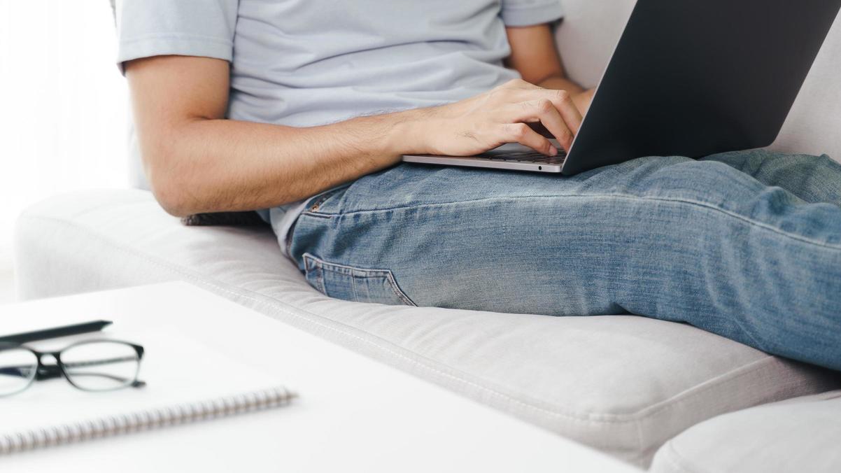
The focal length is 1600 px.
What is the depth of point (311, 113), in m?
1.721
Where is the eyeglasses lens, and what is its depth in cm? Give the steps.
Pixel: (100, 365)
Edges: (61, 364), (138, 366)
Size in pixels = √((138 − 61)² + (366 − 364)²) = 77 px
Actual size ≈ 5.0 cm
Distance = focal length × actual size ÷ size in pixels = 1600 × 5.0 ÷ 77 = 103.9 cm
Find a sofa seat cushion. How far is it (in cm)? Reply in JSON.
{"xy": [429, 343], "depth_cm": 139.4}
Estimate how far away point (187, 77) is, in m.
1.636
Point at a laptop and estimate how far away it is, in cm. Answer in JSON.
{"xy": [696, 69], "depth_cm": 146.0}
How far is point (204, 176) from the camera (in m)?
1.614
